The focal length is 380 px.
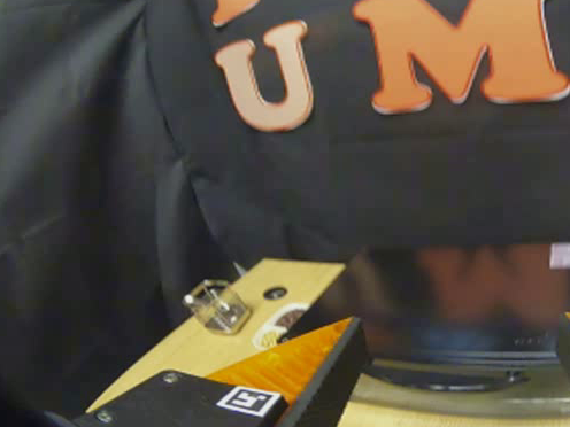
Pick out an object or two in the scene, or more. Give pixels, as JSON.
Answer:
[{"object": "toaster oven", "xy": [459, 308]}, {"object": "handle", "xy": [448, 380]}]

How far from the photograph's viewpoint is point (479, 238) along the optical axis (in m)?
0.68

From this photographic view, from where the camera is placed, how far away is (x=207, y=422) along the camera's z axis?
78 millimetres

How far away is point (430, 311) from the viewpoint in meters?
0.37

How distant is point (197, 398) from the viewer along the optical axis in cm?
9.0

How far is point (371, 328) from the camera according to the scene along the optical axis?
1.262 feet

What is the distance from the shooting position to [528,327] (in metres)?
0.29

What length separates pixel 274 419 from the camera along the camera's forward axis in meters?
0.08
